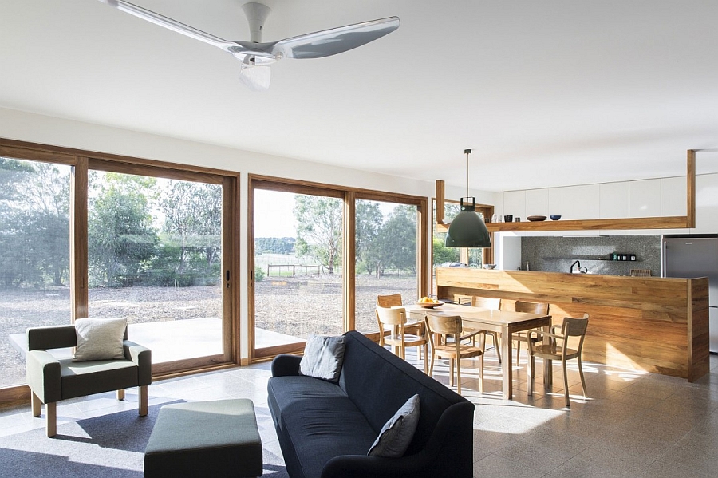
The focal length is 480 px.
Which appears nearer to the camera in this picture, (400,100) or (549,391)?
(400,100)

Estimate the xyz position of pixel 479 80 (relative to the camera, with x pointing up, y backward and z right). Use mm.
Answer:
(1101, -3336, 833)

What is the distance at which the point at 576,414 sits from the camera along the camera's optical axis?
4.16m

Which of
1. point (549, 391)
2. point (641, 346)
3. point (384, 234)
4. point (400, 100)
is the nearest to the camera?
point (400, 100)

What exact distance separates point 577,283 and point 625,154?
1.71 metres

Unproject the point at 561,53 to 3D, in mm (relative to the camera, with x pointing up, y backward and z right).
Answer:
(1106, -2875, 1209)

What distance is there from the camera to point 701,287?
564 centimetres

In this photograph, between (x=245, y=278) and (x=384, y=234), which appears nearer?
(x=245, y=278)

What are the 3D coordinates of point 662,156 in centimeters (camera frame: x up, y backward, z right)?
(99, -574, 362)

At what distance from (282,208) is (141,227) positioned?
1.77 meters

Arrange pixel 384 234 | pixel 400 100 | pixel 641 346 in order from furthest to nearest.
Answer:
pixel 384 234
pixel 641 346
pixel 400 100

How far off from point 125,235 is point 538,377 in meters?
4.70

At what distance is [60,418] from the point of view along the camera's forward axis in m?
3.94

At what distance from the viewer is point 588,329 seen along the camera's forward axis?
20.2 feet

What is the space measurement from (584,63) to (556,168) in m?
3.97

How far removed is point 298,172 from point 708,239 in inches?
225

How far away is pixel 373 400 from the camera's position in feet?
9.39

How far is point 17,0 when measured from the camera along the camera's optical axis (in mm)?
2295

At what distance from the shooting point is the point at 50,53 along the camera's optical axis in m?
2.93

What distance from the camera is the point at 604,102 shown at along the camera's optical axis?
12.4ft

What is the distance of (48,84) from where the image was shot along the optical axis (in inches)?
138

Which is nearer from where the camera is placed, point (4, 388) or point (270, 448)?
point (270, 448)

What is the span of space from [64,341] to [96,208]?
52.0 inches
